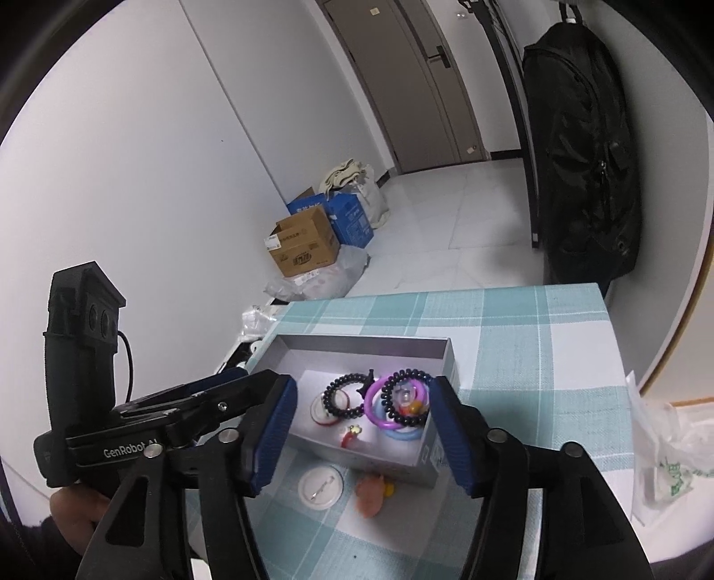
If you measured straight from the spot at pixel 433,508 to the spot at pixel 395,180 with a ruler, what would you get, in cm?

254.3cm

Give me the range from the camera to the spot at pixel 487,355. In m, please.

0.237m

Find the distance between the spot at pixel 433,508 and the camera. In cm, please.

15.4cm

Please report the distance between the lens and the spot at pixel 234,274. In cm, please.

107.9cm

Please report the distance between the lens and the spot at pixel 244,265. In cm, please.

112.5cm

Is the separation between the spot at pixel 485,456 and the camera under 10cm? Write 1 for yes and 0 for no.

1

